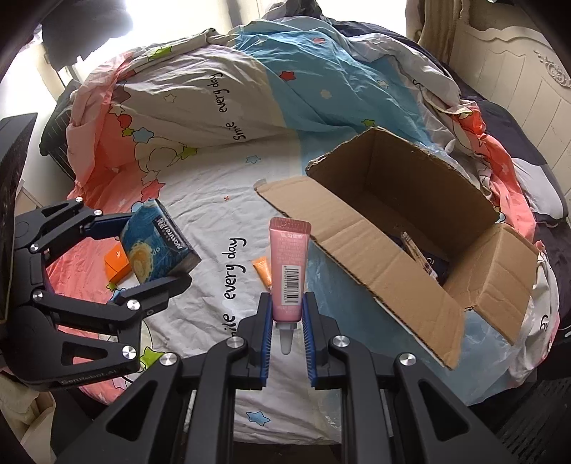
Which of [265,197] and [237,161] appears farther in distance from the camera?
[237,161]

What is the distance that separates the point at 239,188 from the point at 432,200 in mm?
380

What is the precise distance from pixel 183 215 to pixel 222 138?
0.223m

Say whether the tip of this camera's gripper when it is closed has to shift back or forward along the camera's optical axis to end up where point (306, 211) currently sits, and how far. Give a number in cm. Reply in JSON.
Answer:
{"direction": "forward", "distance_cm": 6.3}

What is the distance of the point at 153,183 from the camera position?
1.663 feet

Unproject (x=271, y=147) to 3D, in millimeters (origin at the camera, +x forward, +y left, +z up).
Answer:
(506, 36, 240)

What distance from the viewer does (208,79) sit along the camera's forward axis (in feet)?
1.277

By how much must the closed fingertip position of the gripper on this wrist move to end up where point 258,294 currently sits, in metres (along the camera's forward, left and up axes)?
(0.221, 0.047, -0.046)

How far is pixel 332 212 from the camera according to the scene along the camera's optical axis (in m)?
0.203

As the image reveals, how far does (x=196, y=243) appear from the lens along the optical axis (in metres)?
0.406

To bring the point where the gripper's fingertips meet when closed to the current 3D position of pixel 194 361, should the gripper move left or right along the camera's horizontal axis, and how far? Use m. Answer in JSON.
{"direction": "left", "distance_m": 0.037}

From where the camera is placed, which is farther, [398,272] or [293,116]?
[293,116]

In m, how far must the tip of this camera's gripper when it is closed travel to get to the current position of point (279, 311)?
0.017

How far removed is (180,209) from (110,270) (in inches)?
8.74

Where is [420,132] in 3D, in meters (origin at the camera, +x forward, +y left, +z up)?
(0.430, -0.344, 0.284)

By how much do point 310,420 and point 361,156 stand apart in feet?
1.391

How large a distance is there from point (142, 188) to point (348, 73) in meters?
0.615

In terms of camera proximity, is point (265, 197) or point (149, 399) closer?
point (149, 399)

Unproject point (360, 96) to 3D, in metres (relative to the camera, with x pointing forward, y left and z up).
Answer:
(0.405, -0.173, 0.344)

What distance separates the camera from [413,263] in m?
0.182

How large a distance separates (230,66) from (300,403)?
0.687m

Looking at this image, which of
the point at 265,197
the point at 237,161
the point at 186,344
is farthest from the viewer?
the point at 237,161

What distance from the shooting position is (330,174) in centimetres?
29.1

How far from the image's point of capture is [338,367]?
0.229ft

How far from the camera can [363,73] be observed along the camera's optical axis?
0.373m

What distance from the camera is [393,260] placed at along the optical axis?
0.574 feet

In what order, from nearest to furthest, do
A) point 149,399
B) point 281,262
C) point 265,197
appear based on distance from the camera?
point 149,399 < point 281,262 < point 265,197
